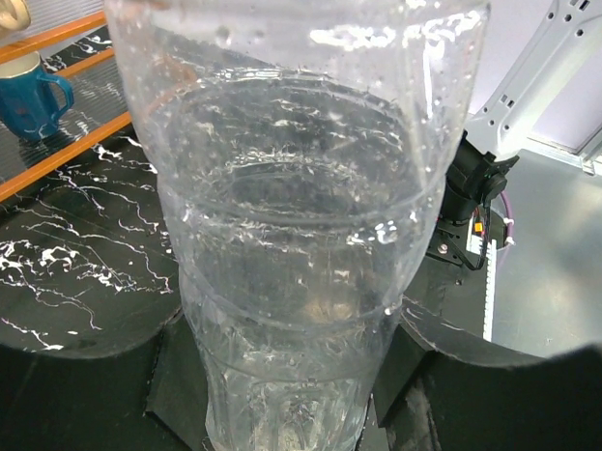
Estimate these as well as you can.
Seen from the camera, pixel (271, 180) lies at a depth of seven centimetres.
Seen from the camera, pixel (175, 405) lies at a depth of eight centimetres.
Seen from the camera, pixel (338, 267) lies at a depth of eight centimetres.
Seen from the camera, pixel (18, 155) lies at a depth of fifty-six centimetres.
